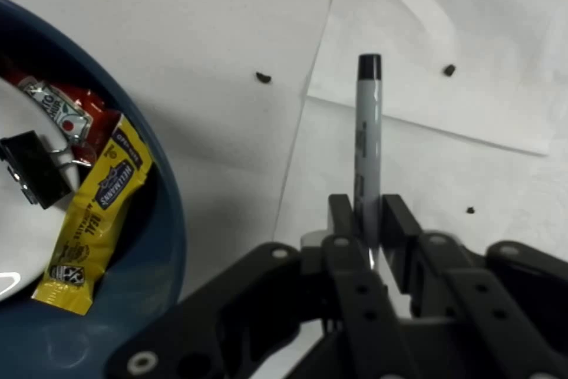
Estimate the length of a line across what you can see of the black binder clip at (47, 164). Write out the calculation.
True span ≈ 3.3 cm
Edges: (25, 132), (67, 194)
Span in pixels = √((67 − 25)² + (194 − 132)²) = 75 px
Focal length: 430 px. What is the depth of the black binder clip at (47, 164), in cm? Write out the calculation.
Distance from the camera = focal length × true span / span in pixels = 430 × 3.3 / 75 = 18.9 cm
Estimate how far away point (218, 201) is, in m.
0.229
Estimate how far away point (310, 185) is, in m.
0.227
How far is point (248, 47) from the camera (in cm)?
20.1
